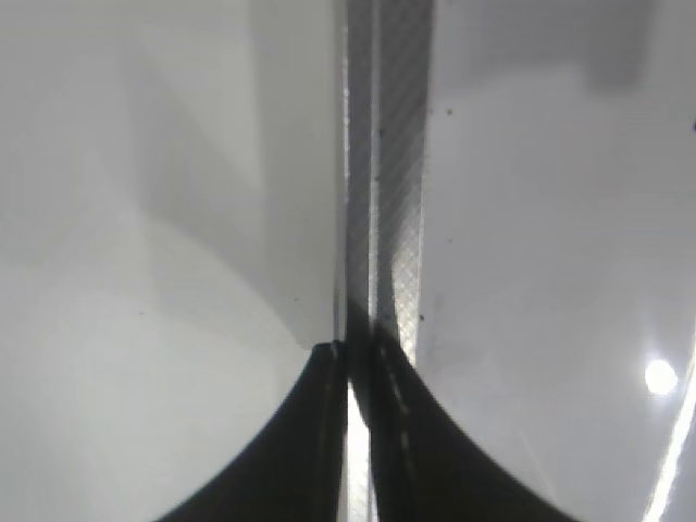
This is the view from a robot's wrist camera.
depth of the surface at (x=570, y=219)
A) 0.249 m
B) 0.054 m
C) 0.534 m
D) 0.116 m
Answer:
D)
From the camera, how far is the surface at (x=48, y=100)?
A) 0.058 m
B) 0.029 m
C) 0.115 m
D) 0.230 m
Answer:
C)
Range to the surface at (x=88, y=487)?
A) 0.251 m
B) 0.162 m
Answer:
B)
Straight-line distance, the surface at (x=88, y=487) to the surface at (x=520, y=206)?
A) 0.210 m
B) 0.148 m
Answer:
B)
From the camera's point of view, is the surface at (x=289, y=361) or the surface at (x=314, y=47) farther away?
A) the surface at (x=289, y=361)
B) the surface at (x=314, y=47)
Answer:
A)
